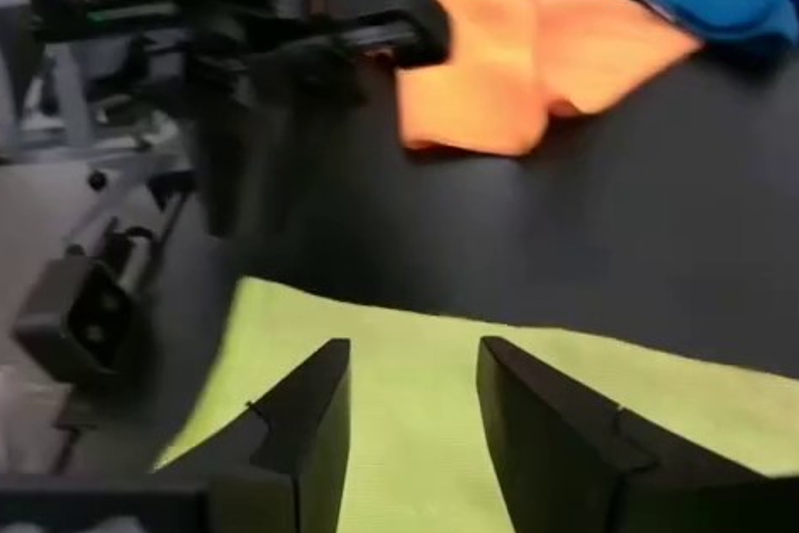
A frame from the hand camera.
[request] Are the fingers to the right of the cloth at (423,518)? Reply YES or NO.
[reply] NO
[request] From the wrist camera's view, toward which side should the orange towel at (555,51) be moved to get in line with the gripper?
[reply] left
[request] left or right: which way does the blue towel at (740,0) go to reach the orange towel at (555,51)?
[reply] left
[request] To reach where the orange towel at (555,51) sits, must the cloth at (423,518) move closer to the camera or farther from the camera?
[reply] farther
[request] In the image, which vertical direction moves the gripper away from the orange towel at (555,51)?
[reply] down
[request] Which way in the image, up or down, should the robot move the cloth at (423,518) to put it at the orange towel at (555,51)?
[reply] up
